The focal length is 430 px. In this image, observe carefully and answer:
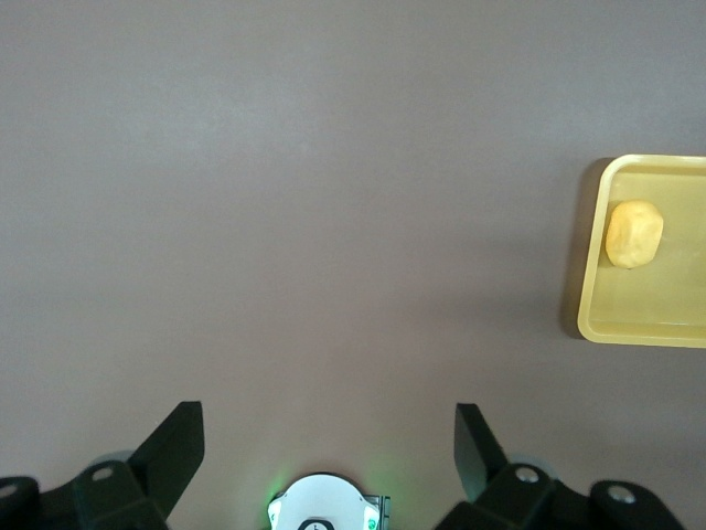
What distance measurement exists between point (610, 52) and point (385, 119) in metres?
0.30

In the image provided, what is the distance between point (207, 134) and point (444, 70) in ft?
1.09

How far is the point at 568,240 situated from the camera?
0.60 meters

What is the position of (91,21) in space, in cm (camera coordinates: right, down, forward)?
(-35.4, -33.1, 56.6)

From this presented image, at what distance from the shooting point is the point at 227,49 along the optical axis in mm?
565

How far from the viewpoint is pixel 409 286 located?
62.6cm

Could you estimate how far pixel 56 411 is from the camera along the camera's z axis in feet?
2.34

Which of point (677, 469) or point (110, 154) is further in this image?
point (677, 469)

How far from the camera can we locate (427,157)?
0.58 meters

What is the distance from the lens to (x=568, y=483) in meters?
0.68

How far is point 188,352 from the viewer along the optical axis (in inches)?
26.47

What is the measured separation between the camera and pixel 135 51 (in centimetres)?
57.2

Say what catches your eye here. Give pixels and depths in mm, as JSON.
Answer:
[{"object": "tray", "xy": [646, 321], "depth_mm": 618}, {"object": "potato", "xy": [634, 233], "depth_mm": 546}]

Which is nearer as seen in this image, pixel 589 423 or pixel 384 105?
pixel 384 105

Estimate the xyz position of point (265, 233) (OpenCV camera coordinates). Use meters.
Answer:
(-0.132, -0.052, 0.620)

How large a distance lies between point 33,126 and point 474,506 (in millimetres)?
752

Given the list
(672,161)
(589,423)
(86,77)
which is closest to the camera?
(672,161)

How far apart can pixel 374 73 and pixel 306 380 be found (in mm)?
457
